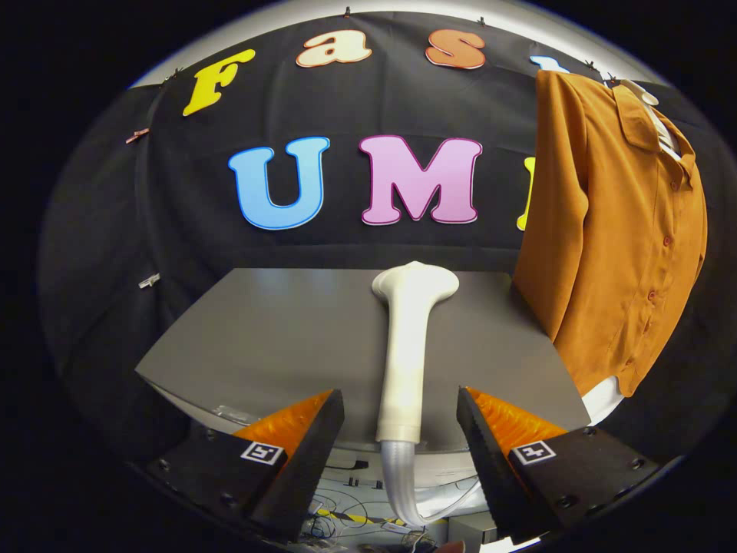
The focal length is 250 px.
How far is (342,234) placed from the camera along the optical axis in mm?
772

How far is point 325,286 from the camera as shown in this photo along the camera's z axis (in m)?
0.384

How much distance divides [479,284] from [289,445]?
0.340 meters

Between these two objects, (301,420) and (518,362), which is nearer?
(301,420)

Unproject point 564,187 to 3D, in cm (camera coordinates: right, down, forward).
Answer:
(18.6, -10.4, 17.5)

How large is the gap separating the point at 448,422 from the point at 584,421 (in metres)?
0.128

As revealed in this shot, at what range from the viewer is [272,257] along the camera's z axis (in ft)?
2.650

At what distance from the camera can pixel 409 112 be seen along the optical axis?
57.2 centimetres

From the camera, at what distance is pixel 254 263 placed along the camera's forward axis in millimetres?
815

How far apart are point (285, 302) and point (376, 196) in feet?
1.624

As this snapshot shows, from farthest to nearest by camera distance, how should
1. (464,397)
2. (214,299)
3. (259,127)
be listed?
(259,127) > (214,299) > (464,397)

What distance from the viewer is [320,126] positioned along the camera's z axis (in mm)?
594

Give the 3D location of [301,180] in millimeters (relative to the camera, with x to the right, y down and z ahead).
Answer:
(-206, -322, 678)

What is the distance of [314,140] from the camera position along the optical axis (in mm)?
615

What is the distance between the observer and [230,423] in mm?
166

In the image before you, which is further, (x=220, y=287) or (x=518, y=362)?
(x=220, y=287)

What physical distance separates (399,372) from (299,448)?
0.404 ft

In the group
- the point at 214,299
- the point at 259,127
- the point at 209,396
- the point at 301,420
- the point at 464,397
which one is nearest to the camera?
the point at 301,420

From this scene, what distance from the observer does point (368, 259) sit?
2.686 feet

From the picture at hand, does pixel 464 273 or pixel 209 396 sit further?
pixel 464 273

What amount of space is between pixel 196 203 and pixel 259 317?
0.683m

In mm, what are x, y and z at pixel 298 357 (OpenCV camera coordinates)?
(-79, 99, 253)

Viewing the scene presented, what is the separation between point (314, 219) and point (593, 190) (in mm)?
705
